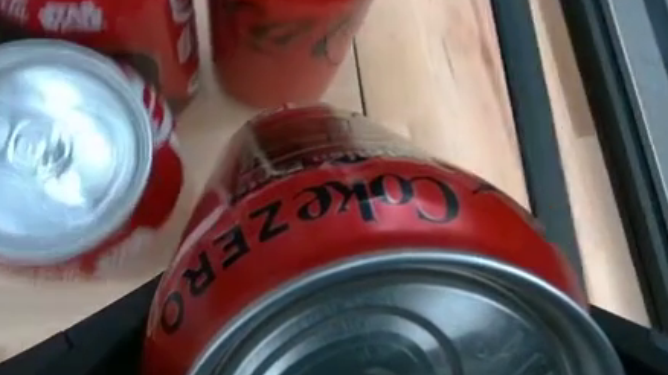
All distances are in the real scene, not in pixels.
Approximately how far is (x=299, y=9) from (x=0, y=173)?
0.329 feet

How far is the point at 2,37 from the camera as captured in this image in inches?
5.61

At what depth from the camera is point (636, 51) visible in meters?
0.364

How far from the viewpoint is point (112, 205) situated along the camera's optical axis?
0.393 ft

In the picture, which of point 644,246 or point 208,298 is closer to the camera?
point 208,298

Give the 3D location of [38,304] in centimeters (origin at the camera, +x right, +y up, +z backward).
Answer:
(-15.5, -6.1, -24.6)

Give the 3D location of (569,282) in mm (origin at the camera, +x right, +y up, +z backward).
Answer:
(31, -13, -67)

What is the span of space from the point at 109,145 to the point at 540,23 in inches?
13.01

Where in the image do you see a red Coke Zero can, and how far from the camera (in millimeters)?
[363, 307], 61 millimeters

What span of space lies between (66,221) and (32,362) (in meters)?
0.063

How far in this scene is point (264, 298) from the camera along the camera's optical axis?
0.058 meters

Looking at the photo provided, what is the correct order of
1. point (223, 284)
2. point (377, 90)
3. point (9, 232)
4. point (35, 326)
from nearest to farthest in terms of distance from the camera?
point (223, 284) < point (9, 232) < point (35, 326) < point (377, 90)

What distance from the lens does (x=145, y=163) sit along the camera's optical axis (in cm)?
12.4

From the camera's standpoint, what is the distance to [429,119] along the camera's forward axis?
32.6 cm

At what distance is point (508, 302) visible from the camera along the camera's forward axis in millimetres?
64

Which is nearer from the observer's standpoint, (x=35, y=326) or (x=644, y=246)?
(x=35, y=326)

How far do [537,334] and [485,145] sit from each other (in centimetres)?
28.0

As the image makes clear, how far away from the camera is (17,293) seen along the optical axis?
244mm
